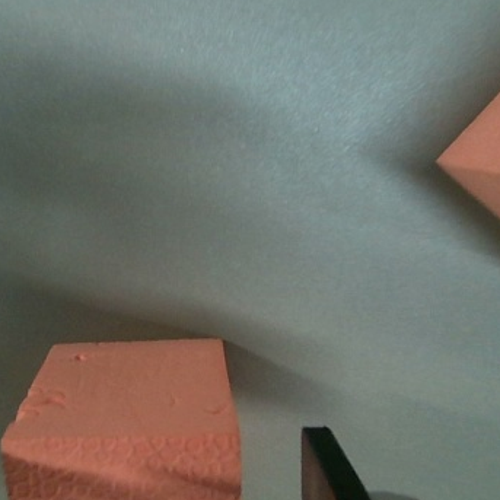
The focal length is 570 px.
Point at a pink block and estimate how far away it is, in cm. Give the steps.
Pixel: (123, 451)
Edges: (3, 464), (240, 458)
Span in the image = √((240 - 3)² + (464 - 458)²) = 237 px
Physical span ≈ 5.7 cm
Depth = focal length × physical span / span in the image = 570 × 5.7 / 237 = 13.7 cm
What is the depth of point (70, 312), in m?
0.192
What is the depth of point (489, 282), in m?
0.186
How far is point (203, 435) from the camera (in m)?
0.134
